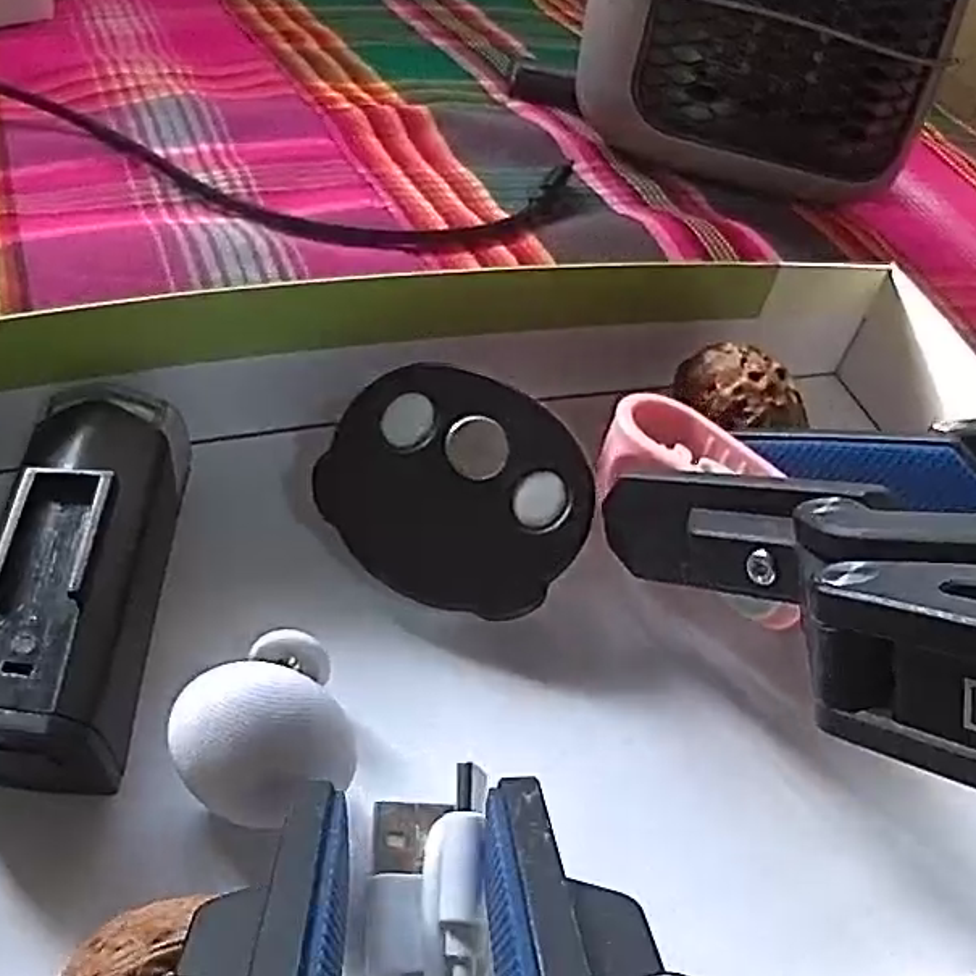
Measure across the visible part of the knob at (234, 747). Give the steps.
Real size ≈ 2.4 cm
Opposite edges: (180, 778), (331, 695)
Size in the image = √((331 - 180)² + (778 - 695)²) = 172 px
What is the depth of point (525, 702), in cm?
16.1
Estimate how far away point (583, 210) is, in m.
0.27
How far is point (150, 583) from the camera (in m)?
0.15
